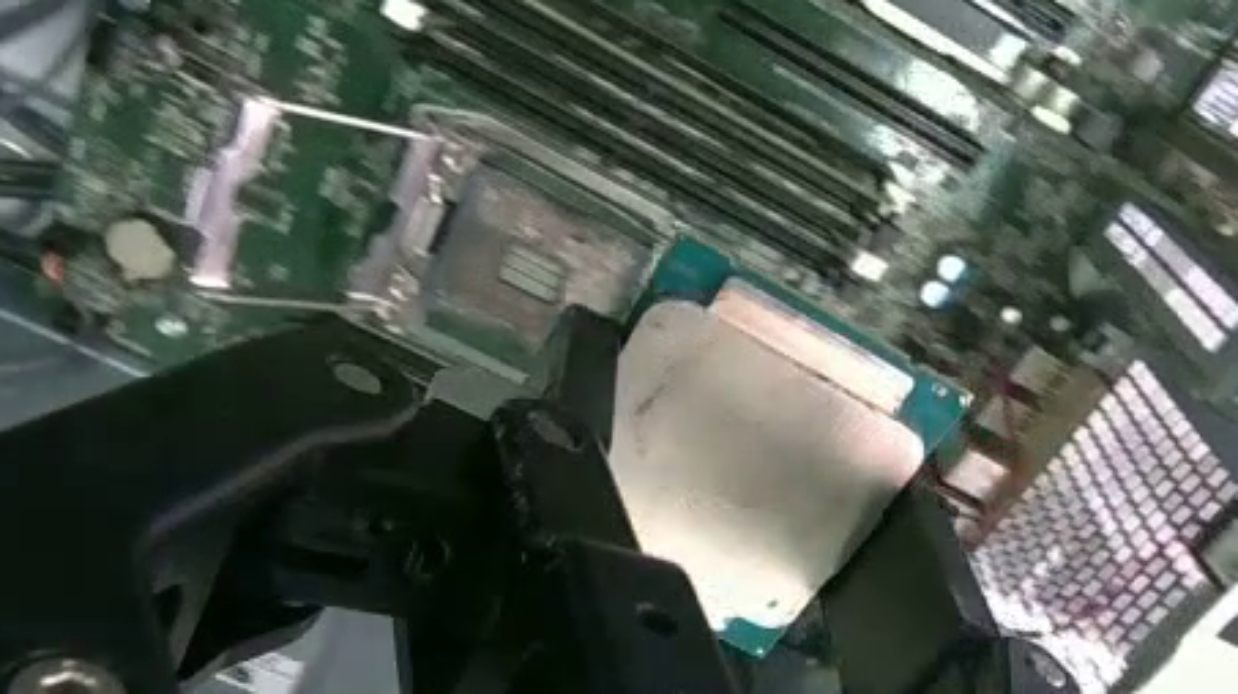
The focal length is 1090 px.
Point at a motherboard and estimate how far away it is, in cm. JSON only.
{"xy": [430, 96], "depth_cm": 31.8}
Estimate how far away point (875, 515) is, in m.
0.149
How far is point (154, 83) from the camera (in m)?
0.318
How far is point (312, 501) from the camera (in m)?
0.101
